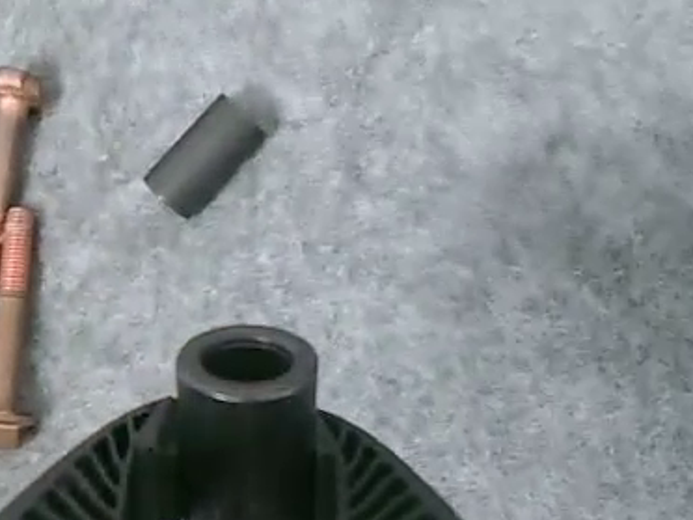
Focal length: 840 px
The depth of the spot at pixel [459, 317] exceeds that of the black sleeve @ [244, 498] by 4.3 inches.
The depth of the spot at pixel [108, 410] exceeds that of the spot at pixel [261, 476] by 5.1 inches.
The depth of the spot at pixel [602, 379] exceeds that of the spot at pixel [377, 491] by 4.1 inches.
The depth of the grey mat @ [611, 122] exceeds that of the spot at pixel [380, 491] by 4.6 inches.
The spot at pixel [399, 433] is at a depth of 8.7 inches.
